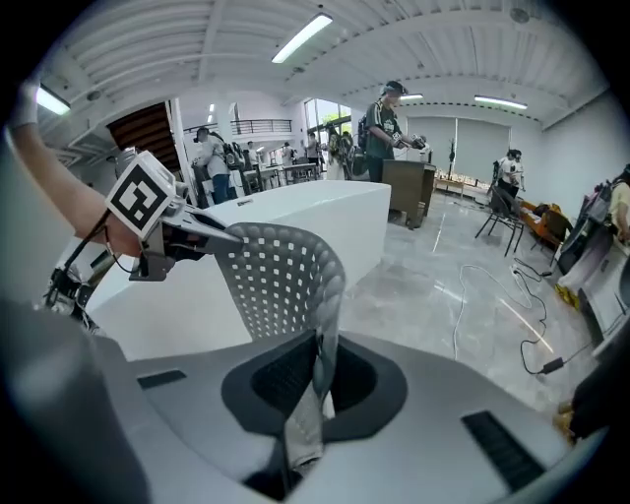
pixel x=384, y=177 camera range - 150.4 centimeters.
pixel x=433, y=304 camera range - 72.2 centimeters.
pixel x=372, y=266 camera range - 103.4 centimeters.
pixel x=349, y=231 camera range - 69.3 centimeters.
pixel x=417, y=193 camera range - 131.0 centimeters.
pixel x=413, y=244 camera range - 127.4 centimeters.
